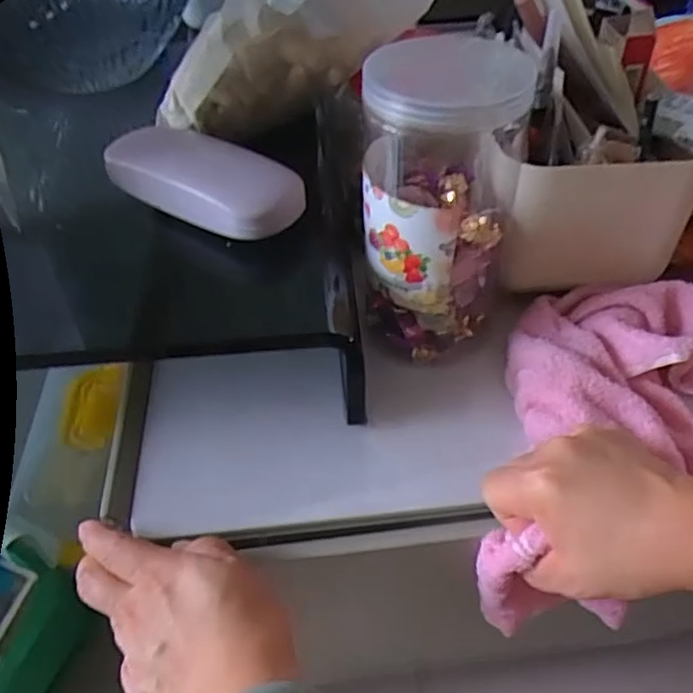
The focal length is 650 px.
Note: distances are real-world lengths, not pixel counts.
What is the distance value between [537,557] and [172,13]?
0.523m

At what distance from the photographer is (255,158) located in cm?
43.2

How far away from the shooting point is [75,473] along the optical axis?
596 millimetres

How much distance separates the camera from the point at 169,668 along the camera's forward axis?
0.303 meters

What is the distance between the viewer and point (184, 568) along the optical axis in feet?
1.066

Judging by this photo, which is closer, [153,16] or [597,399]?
[597,399]

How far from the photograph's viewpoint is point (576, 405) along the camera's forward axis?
1.289 feet

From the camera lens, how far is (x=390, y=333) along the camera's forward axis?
46.4 centimetres

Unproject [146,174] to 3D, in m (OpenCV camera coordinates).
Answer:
(-0.134, -0.116, 0.433)

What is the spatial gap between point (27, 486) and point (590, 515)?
0.484 meters

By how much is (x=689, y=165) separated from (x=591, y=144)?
6.5 centimetres

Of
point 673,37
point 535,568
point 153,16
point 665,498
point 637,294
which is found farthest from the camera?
point 673,37

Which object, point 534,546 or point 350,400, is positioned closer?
point 534,546

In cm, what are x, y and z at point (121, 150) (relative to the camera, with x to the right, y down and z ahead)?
(-15.7, -13.7, 45.2)

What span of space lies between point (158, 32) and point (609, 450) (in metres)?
0.490

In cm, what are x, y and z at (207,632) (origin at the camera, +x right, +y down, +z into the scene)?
(-6.4, 13.2, 29.8)

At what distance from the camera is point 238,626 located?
0.980 ft

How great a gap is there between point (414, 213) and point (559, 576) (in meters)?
0.213

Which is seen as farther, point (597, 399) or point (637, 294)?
point (637, 294)

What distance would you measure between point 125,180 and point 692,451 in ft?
1.345

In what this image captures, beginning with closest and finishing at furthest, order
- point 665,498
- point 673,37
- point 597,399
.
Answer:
point 665,498 → point 597,399 → point 673,37

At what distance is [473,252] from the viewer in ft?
1.343

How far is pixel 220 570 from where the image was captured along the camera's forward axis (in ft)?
1.044
